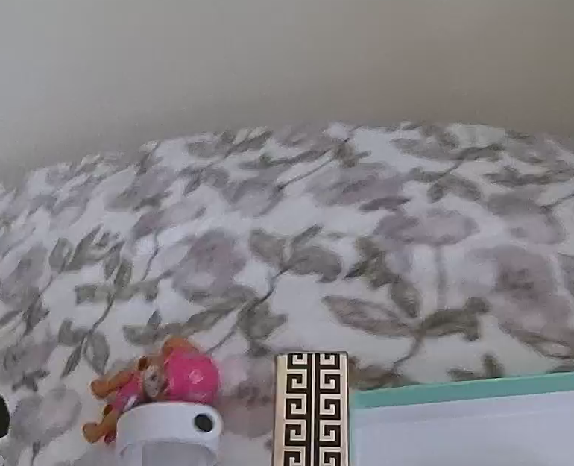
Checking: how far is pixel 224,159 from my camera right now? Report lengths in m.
Estimated at 0.440 m.

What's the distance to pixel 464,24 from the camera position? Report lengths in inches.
The depth is 15.3 in.

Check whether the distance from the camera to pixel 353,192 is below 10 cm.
no

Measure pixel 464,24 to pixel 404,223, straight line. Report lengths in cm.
About 23.0 cm.

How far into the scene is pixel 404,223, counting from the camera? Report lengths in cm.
32.0 cm or so.

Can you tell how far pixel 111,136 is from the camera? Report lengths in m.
I'd say 0.547 m.

